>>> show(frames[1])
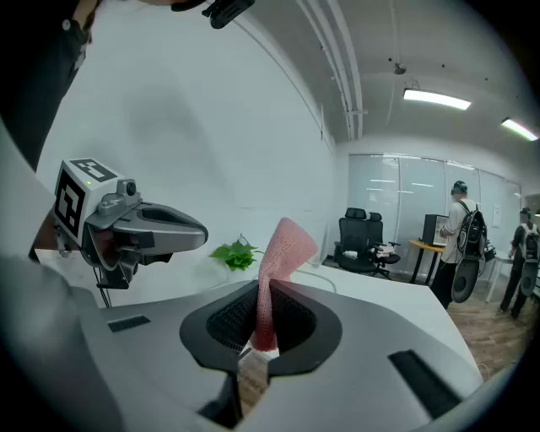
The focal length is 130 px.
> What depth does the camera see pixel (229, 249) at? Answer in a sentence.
Looking through the camera, pixel (229, 249) is about 45.3 cm away.
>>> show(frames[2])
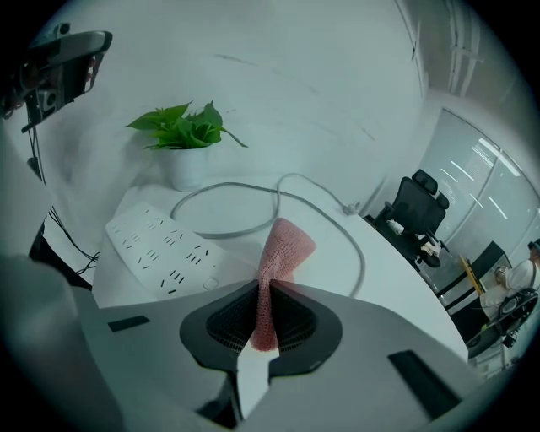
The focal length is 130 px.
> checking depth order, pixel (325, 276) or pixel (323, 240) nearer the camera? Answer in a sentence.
Between pixel (325, 276) and pixel (323, 240), the lens is nearest to pixel (325, 276).
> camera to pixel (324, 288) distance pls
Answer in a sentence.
The range from the camera to pixel (324, 288) is 16.0 cm.
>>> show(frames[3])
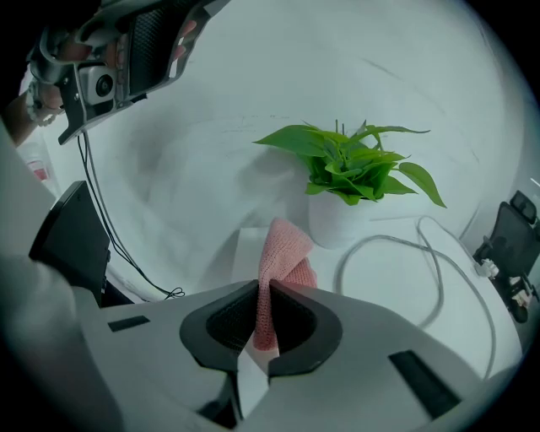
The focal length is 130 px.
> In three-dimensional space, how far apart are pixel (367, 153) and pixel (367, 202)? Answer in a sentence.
The real-world distance between pixel (367, 153) and pixel (367, 202) is approximately 5.2 cm.
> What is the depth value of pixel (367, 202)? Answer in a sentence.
The depth of pixel (367, 202) is 12.0 cm.
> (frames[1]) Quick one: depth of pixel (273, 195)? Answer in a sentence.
Looking through the camera, pixel (273, 195) is about 75.4 cm away.
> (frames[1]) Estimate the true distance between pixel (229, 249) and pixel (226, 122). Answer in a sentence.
The actual distance between pixel (229, 249) and pixel (226, 122) is close to 50.2 cm.
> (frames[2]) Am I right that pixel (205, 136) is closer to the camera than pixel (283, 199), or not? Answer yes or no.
yes
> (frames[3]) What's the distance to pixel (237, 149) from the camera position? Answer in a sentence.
From the look of it, pixel (237, 149) is 18.5 cm from the camera.
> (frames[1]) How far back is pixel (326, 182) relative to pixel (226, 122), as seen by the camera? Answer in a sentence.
Taking pixel (226, 122) as the reference, pixel (326, 182) is farther away by 147.1 cm.
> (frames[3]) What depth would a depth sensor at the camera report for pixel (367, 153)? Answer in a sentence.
The distance from the camera to pixel (367, 153) comes out to 10.3 cm.
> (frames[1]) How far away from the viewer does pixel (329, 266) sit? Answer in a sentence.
Pixel (329, 266) is at a depth of 233.3 cm.
